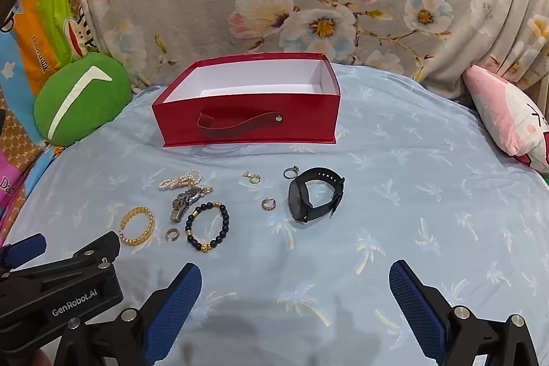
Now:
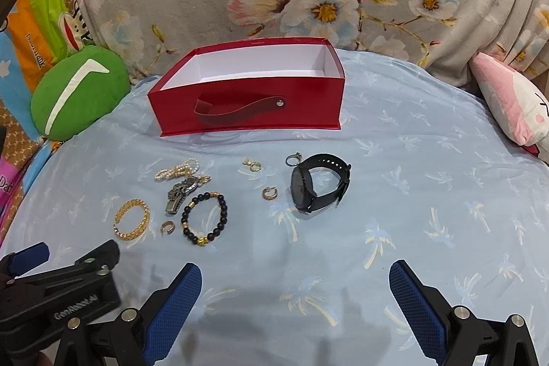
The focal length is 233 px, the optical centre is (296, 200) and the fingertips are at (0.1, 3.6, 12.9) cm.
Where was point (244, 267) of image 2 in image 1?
[243, 273]
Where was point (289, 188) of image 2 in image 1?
[286, 200]
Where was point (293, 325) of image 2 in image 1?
[289, 326]
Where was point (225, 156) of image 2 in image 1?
[226, 168]
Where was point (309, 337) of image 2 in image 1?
[304, 337]
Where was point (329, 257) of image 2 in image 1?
[323, 264]
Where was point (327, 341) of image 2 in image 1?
[321, 341]
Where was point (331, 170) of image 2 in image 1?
[326, 183]
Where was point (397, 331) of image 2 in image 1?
[388, 331]
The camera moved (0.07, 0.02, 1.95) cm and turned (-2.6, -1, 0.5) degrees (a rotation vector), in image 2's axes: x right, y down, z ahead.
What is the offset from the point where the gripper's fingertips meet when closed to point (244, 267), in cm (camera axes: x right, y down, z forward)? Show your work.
Match in image 1: (243, 273)
Lens distortion: small
With the camera's turn undone = (243, 273) rotated by (2.6, 1, -0.5) degrees = (249, 262)
Shift in x = 249 - 244 = 5 px, too small to triangulate
Depth by eye ~ 21.3 cm
Right of the camera ~ -5.0 cm
Down from the camera ~ 6.4 cm
From the fingertips = (right, down, depth) - fingertips = (-5.0, 6.4, 21.3) - (0.1, 3.6, 12.9) = (-5.1, 2.8, 8.4) cm
Between the fingers? no
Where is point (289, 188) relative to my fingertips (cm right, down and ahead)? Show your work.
Match in image 1: (286, 200)
Lens distortion: small
With the camera's turn undone = (286, 200) rotated by (2.6, 1, -0.5) degrees = (290, 189)
Shift in x = 290 - 289 = 1 px, too small to triangulate
Depth by eye ~ 28.1 cm
Right of the camera = (x - centre x) * depth / focal length = (289 - 296) * 28.1 / 233 = -0.8 cm
Down from the camera = (y - centre y) * depth / focal length = (188 - 200) * 28.1 / 233 = -1.4 cm
From the fingertips = (right, down, depth) - fingertips = (-0.8, -1.4, 28.1) - (0.1, 3.6, 12.9) = (-0.9, -5.0, 15.2) cm
Between the fingers? no
